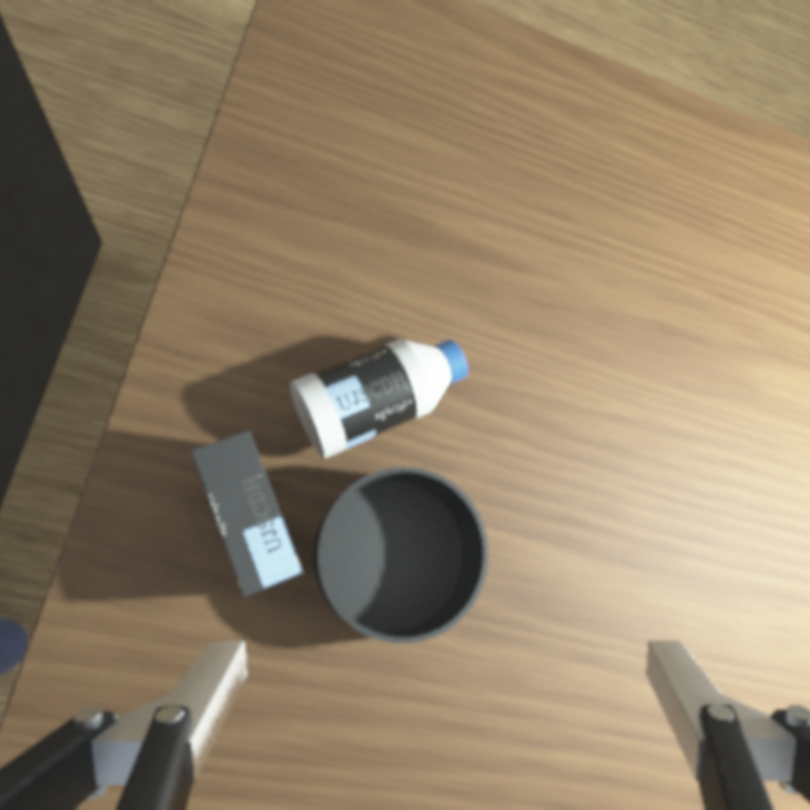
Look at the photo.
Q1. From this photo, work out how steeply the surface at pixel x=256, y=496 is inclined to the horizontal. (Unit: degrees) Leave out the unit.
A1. 0

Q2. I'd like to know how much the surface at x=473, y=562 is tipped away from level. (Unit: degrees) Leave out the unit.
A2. 88

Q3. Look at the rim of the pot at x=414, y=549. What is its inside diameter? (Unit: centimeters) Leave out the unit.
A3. 10

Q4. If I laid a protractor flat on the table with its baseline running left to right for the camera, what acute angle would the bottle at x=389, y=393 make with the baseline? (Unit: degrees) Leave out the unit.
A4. 26

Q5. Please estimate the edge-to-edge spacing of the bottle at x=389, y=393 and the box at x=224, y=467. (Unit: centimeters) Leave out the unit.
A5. 4

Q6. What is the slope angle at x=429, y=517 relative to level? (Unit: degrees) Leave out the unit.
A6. 0

